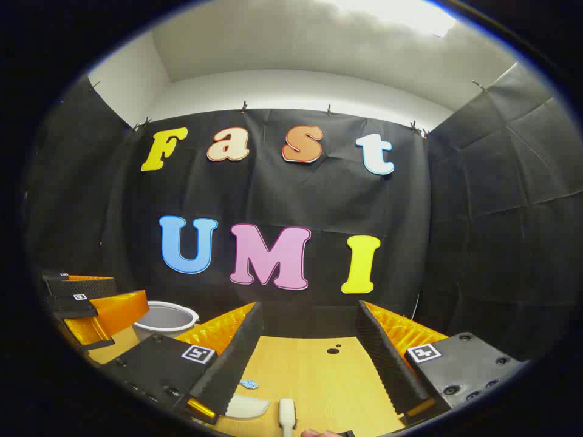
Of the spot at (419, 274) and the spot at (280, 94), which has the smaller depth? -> The spot at (419, 274), it seems.
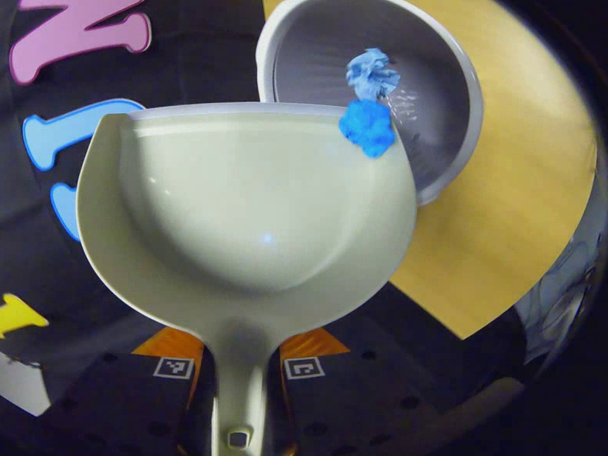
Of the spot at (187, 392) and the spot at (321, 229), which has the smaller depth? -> The spot at (187, 392), it seems.
